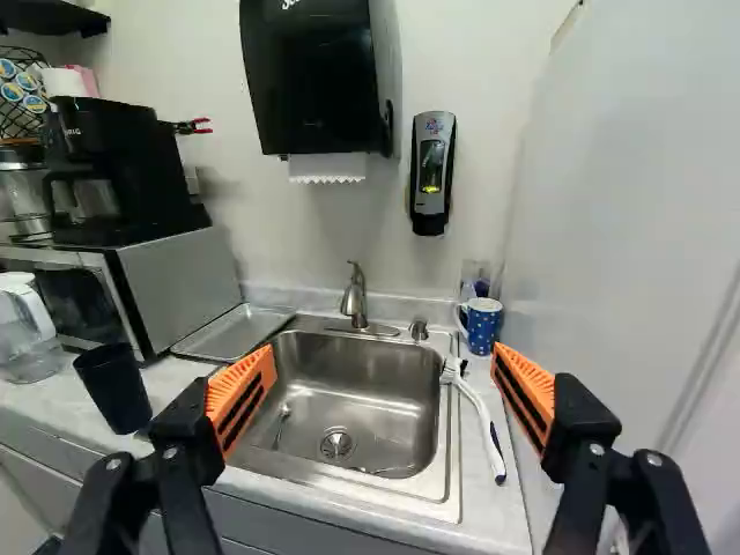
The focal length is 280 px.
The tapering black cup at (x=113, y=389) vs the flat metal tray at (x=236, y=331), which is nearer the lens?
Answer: It's the tapering black cup.
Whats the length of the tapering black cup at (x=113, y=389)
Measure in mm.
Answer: 189 mm.
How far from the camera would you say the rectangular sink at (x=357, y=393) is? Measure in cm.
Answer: 89.9 cm from the camera.
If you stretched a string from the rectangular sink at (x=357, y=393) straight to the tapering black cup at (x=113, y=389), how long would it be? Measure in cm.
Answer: Around 59.4 cm.
